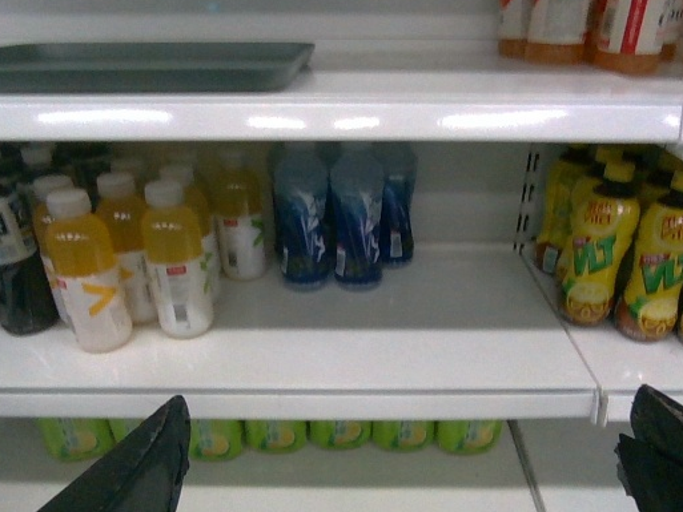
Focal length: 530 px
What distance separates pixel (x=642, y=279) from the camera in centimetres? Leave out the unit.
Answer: 60
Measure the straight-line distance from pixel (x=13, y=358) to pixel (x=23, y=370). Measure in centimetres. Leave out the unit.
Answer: 3
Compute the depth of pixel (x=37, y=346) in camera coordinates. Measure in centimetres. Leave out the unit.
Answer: 63
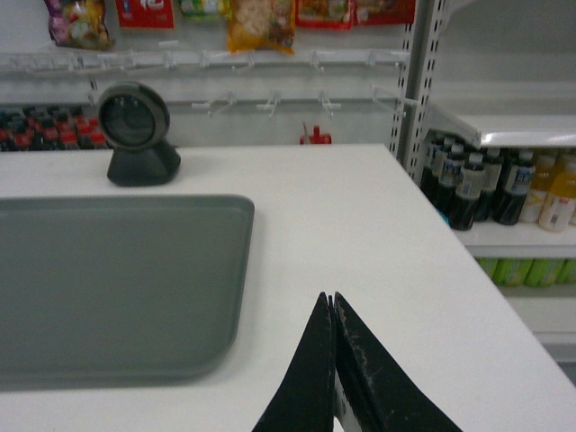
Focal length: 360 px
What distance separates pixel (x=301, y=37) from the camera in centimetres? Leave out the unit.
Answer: 97
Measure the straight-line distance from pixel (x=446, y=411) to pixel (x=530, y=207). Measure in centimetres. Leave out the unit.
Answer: 96
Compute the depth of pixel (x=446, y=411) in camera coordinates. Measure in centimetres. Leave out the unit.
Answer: 23
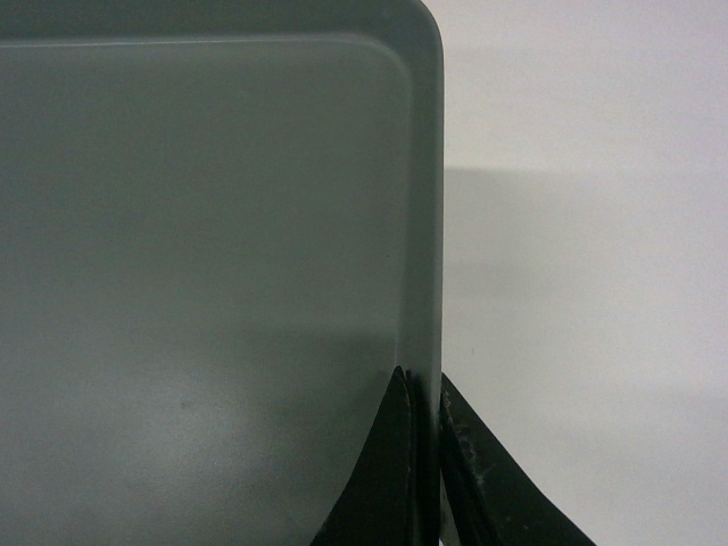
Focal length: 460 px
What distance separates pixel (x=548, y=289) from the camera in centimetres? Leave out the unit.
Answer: 22
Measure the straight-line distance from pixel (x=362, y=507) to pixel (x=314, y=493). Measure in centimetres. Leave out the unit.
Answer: 4
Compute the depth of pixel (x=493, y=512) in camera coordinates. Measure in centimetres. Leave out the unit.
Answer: 6
